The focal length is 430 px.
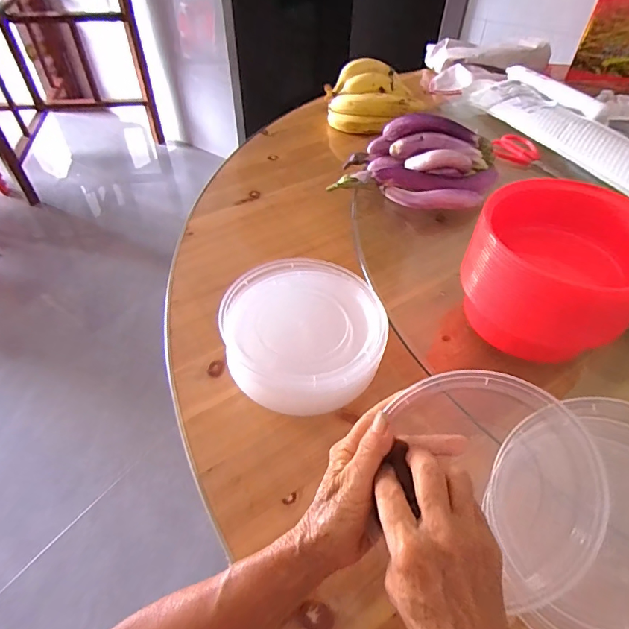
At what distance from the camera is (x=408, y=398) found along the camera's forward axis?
1.101ft

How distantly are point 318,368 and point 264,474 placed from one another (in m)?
0.119

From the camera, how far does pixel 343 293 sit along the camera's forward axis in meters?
0.495

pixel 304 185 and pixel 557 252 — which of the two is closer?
pixel 557 252

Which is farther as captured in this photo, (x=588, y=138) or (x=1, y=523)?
(x=1, y=523)

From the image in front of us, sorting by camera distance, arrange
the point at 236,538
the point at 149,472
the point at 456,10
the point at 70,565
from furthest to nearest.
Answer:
the point at 456,10
the point at 149,472
the point at 70,565
the point at 236,538

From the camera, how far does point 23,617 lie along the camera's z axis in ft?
3.036

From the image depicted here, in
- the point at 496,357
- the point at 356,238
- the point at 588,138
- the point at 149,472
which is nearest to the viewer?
the point at 496,357

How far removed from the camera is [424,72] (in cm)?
116.6

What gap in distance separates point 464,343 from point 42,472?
1.204 m

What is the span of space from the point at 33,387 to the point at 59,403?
13.3cm

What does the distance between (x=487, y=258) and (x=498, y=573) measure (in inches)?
11.50

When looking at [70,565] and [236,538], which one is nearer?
[236,538]

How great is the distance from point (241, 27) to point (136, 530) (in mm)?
2040

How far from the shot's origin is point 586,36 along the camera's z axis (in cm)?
102.5

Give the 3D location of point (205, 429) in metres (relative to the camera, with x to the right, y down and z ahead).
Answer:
(-0.116, 0.123, 0.444)

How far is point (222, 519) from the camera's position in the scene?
379 mm

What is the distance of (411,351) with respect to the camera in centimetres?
50.5

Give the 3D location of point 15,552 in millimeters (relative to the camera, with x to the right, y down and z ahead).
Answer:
(-735, 585, 998)

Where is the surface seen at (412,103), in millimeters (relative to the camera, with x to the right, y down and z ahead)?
(200, -430, 903)

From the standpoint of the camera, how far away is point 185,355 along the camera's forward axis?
1.662ft

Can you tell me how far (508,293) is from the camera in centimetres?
44.6

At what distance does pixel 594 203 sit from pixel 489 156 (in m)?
0.318
